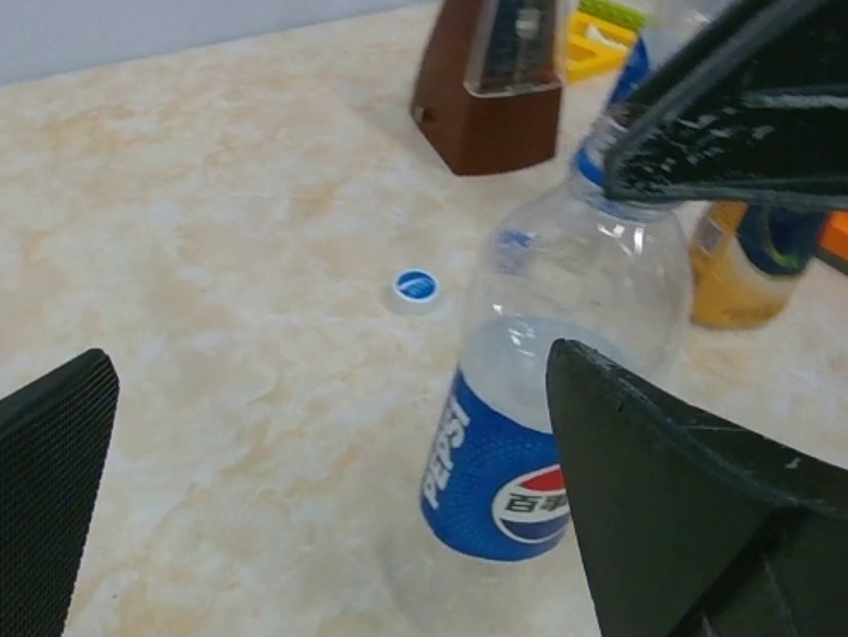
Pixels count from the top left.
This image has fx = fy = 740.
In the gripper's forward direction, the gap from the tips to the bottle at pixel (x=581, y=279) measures 41 millimetres.
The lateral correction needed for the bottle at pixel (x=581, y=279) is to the right.
